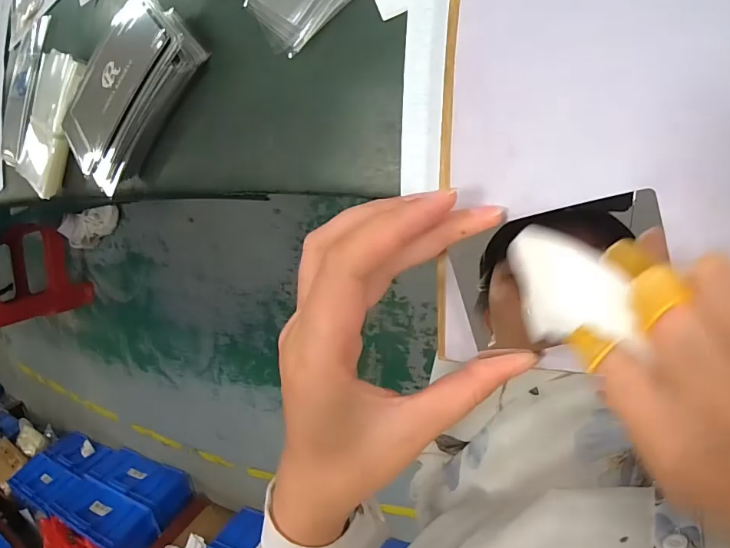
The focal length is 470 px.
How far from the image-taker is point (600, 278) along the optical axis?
146mm

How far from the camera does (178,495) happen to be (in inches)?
55.90

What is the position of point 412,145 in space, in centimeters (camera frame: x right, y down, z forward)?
(1.9, -5.7, 20.3)

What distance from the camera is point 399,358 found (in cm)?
28.6

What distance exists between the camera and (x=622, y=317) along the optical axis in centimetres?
13.6

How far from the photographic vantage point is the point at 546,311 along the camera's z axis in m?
0.16

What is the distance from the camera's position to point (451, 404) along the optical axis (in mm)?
180

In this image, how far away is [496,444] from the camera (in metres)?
0.31

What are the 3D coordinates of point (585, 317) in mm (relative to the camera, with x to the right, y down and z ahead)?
(74, 14, 146)

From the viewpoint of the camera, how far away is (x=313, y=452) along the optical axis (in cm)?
18.3

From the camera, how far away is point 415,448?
183mm
